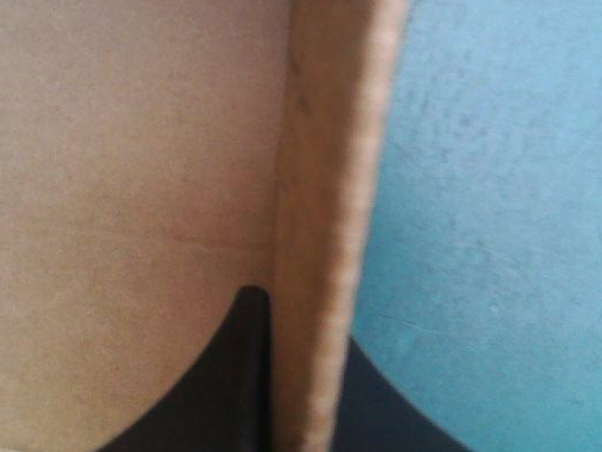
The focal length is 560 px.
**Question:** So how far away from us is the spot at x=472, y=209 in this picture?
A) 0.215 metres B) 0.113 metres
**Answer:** A) 0.215 metres

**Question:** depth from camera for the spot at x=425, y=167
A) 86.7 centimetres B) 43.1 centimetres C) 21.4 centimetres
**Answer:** C) 21.4 centimetres

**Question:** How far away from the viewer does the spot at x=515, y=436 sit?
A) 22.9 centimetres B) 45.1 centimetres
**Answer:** A) 22.9 centimetres

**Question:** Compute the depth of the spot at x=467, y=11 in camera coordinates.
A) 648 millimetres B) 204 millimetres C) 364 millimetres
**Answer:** B) 204 millimetres

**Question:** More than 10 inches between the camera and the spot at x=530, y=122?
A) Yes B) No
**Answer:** B) No

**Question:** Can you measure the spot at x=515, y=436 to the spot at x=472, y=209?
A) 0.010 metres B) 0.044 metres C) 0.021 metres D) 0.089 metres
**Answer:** D) 0.089 metres

